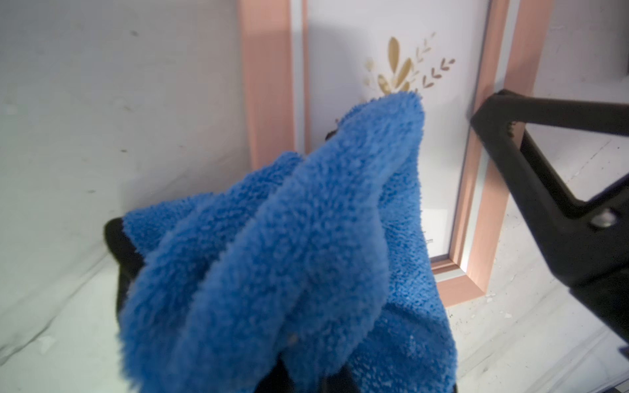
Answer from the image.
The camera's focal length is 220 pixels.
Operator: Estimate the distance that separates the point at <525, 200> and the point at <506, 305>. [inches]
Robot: 5.6
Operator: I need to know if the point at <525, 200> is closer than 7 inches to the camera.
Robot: yes
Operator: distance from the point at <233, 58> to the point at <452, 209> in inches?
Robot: 5.6
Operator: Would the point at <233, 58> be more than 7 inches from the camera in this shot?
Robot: no
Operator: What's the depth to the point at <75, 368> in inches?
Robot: 4.3
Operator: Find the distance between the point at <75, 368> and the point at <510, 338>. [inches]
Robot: 12.5
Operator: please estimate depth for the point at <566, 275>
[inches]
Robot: 3.5
